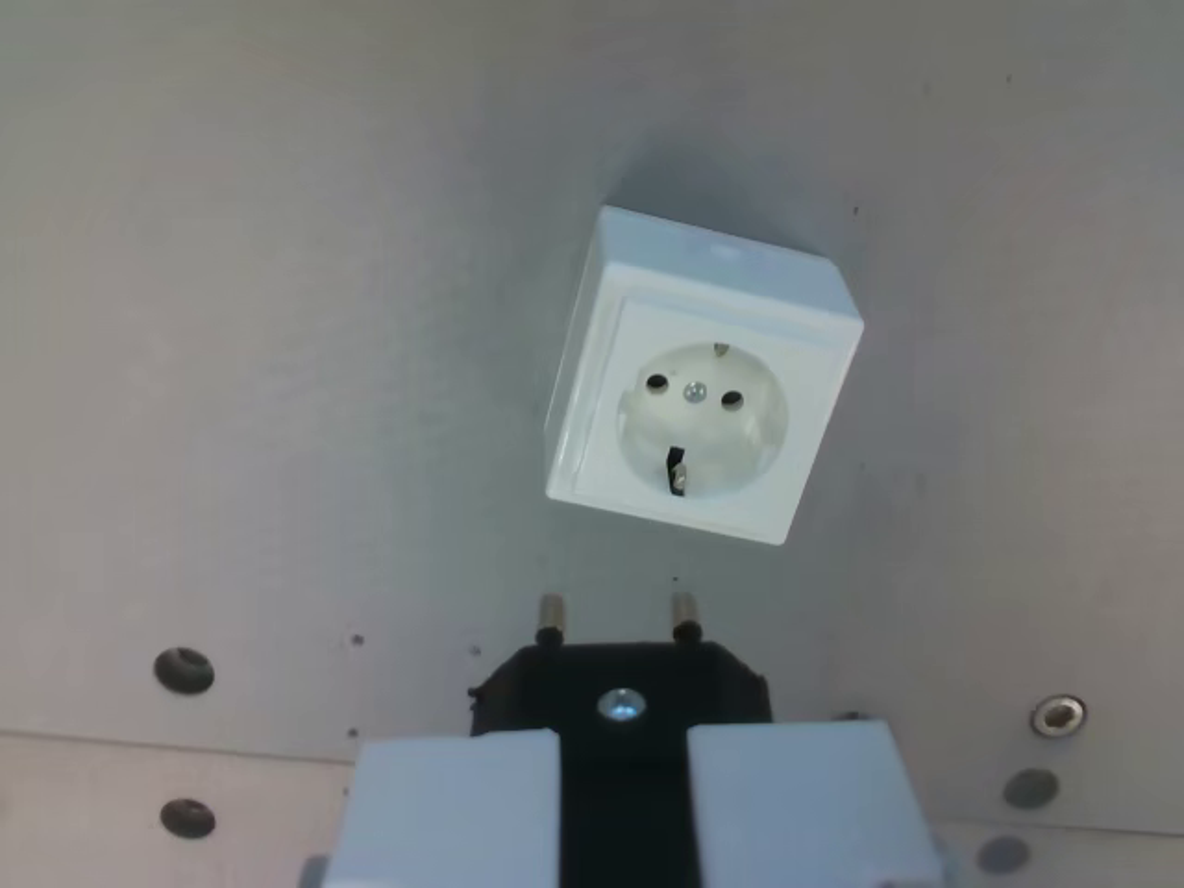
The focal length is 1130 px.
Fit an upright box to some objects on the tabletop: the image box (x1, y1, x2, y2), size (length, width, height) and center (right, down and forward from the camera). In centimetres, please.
white power socket: [546, 207, 864, 544], [6.1, 6.0, 5.2], [2.4, -1.9, 27.9] cm

